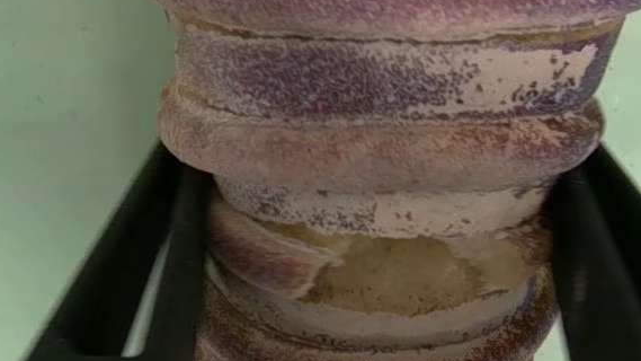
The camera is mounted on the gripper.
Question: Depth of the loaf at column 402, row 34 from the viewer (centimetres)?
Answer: 8.7 centimetres.

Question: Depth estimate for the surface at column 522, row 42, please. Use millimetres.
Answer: 90 millimetres.

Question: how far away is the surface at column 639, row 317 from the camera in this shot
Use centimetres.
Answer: 8.6 centimetres.

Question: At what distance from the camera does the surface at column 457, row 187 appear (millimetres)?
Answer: 97 millimetres.

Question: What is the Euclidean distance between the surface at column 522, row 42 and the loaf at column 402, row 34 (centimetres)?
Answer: 1.5 centimetres.

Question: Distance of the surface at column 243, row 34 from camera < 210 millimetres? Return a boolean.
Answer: True

